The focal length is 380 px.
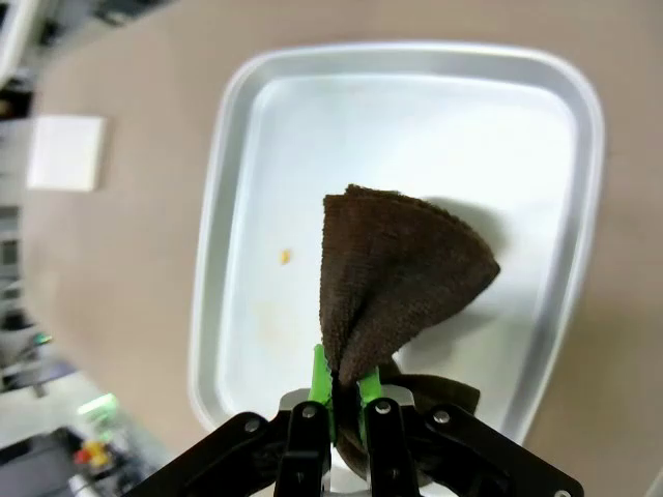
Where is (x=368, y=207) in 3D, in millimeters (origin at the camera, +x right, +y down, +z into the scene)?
(12, -16, 127)

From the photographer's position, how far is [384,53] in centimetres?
24.2

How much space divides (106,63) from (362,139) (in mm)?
488

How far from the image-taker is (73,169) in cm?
45.2

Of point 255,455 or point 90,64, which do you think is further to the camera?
point 90,64

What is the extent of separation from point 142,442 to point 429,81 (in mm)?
849

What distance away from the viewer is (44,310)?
64.2cm

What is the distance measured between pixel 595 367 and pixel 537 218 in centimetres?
11.0

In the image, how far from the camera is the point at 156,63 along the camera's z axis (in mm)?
406

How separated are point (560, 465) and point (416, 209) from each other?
0.240 metres

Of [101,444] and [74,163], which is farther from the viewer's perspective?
[101,444]

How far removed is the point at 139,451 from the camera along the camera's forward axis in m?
0.706

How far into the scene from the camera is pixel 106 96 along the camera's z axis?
474 mm

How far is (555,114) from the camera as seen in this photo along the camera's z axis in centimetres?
20.7

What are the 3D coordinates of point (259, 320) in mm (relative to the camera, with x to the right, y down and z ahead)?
(-65, 58, 331)

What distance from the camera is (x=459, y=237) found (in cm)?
12.0

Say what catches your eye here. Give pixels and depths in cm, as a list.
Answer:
- cloth (398, 273): 12.3 cm
- tray (212, 208): 32.3 cm

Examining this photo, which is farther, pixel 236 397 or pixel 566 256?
pixel 236 397
